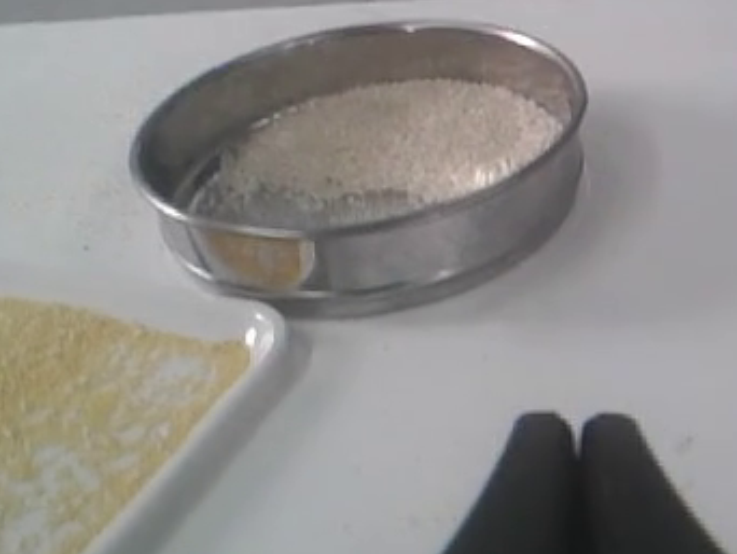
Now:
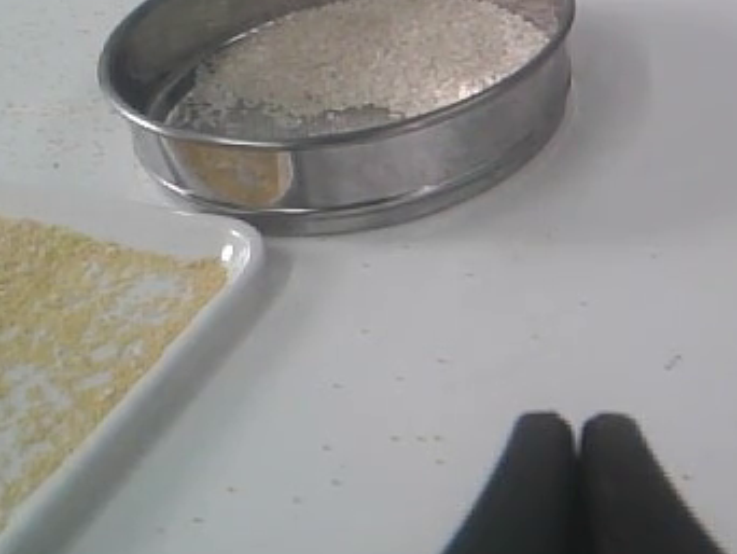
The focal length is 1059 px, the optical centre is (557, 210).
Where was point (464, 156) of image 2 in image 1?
[479, 240]
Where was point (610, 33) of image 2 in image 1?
[622, 119]
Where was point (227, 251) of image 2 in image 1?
[250, 334]
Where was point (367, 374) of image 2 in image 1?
[385, 455]
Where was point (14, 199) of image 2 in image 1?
[45, 282]
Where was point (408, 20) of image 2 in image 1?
[425, 106]
